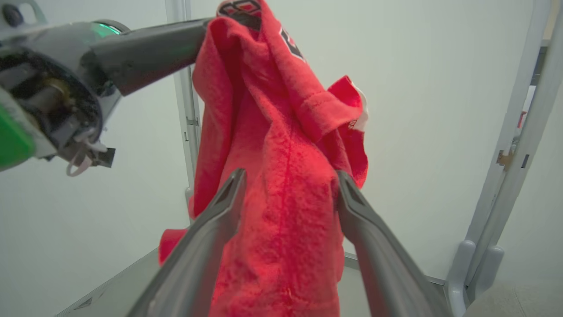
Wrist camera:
Give the depth of point (129, 201) relative to the camera.
(a) 0.620 metres
(b) 0.312 metres
(c) 0.157 metres
(a)
Please give distance of point (129, 201) from point (217, 119).
(a) 0.642 metres
(b) 1.228 metres
(c) 2.351 metres
(a)
What distance separates point (446, 194) from the camera?
(a) 0.558 metres
(b) 1.436 metres
(c) 2.303 metres
(d) 0.895 metres
(a)
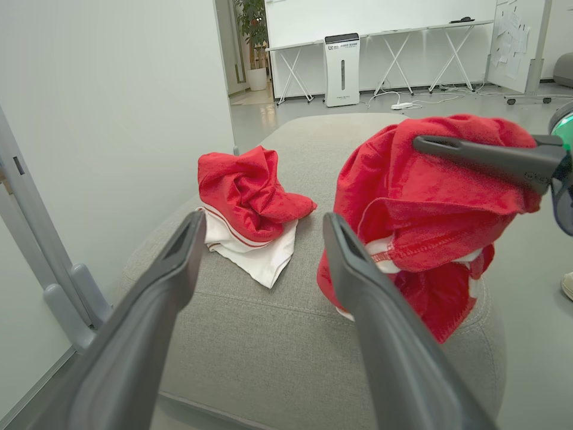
Give the depth of point (92, 229) relative to the camera.
(a) 0.194 metres
(b) 0.108 metres
(c) 0.624 metres
(d) 0.348 metres
(c)
Please give distance of point (92, 229) from point (302, 254).
(a) 0.292 metres
(b) 0.517 metres
(b)
What distance separates point (113, 103) from the camera?
(a) 1.167 metres
(b) 0.652 metres
(b)
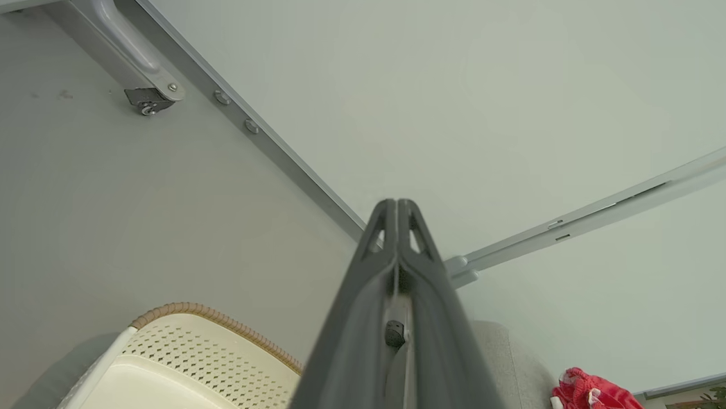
Give the depth of point (693, 352) relative to the camera.
(a) 2.171 metres
(b) 0.987 metres
(c) 0.449 metres
(b)
Please give distance of point (578, 170) from point (637, 48).
(a) 0.248 metres
(b) 0.124 metres
(a)
What distance separates point (48, 156) from the camera?
(a) 2.015 metres
(b) 0.456 metres
(c) 4.237 metres
(d) 0.959 metres
(b)
